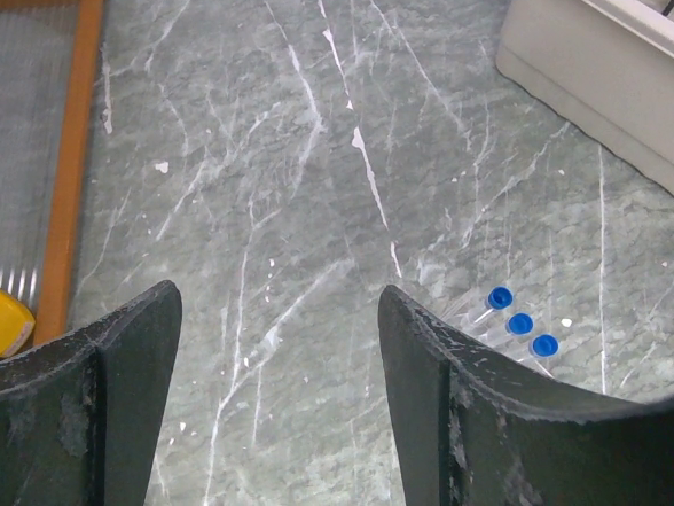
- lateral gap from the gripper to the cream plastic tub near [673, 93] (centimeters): right by 26
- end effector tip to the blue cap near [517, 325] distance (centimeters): 21
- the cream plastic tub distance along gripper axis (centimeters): 20
